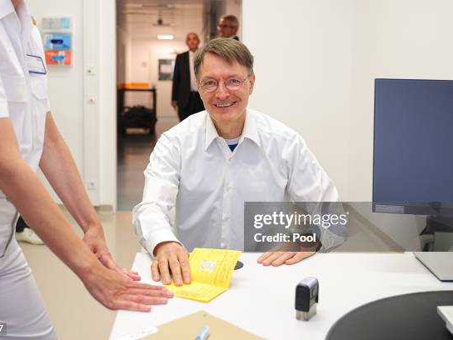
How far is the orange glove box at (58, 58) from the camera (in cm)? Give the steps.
Edges: (45, 57), (71, 57)
True size ≈ 25.7 cm
Size in pixels = 71 − 45 = 26 px
Focal length ≈ 560 px
Depth = focal length × true size ÷ size in pixels = 560 × 25.7 ÷ 26 = 553.5 cm
